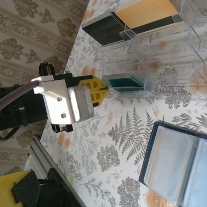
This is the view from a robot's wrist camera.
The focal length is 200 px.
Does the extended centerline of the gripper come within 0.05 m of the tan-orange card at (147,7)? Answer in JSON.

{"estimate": false}

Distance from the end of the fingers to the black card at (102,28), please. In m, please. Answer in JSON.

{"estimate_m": 0.281}

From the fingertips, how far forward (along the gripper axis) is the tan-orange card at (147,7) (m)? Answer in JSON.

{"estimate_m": 0.203}

